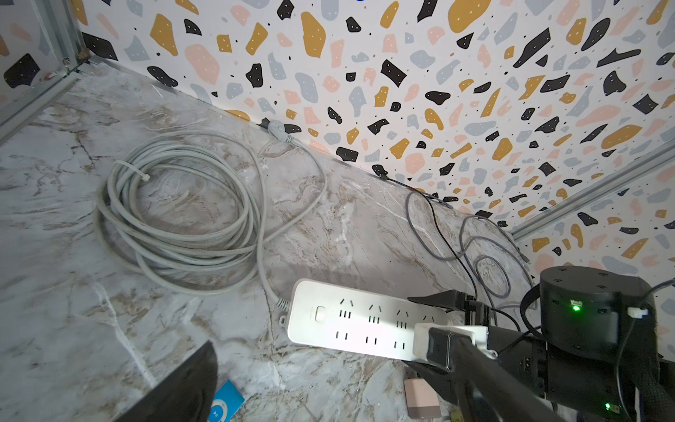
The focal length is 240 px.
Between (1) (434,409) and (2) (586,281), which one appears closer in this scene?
(2) (586,281)

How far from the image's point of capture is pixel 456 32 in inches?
15.54

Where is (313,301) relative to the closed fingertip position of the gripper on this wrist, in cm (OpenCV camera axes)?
(-2.5, 4.2, 19.1)

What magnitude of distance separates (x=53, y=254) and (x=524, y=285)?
0.939 metres

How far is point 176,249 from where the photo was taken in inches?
11.16

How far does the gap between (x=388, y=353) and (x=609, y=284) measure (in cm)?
21.1

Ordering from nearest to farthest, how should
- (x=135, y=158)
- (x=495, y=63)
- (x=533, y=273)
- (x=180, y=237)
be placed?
(x=180, y=237), (x=135, y=158), (x=495, y=63), (x=533, y=273)

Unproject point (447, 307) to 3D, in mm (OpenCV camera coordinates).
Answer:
(140, 101, 291)

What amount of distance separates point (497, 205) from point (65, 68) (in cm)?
101.0

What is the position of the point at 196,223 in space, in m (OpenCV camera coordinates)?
(-0.197, 0.006, 0.341)

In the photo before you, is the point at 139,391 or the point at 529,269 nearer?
the point at 139,391

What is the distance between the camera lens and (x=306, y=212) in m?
0.440

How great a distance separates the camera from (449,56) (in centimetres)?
42.2

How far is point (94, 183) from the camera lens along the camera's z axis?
1.013 feet

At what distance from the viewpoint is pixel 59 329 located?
22.9 cm

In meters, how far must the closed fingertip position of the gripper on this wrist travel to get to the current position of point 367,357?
0.298

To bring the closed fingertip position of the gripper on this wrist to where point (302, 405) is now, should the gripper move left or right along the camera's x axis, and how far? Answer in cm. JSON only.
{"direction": "left", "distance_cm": 3.8}

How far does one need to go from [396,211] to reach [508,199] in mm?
391

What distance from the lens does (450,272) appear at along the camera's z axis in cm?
54.4

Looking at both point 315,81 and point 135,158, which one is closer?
point 135,158

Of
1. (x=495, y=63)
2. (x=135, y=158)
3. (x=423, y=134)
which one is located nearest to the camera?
(x=135, y=158)

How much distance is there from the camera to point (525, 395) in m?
0.065

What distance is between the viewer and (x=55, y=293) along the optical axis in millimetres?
241

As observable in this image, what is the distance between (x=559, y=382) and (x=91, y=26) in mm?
745

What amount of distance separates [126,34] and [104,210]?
295 mm

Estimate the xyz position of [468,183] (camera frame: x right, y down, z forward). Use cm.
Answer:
(37.6, -9.4, 65.8)

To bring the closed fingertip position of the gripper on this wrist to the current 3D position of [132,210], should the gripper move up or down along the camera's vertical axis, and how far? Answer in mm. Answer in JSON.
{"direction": "up", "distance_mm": 62}
